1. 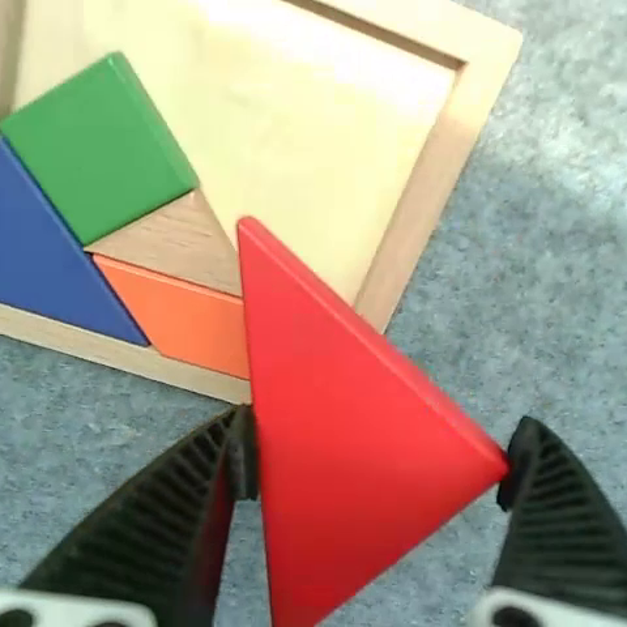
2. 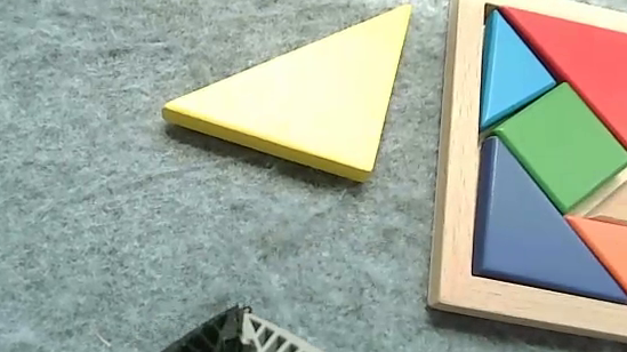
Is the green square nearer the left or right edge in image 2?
right
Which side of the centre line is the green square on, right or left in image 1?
left
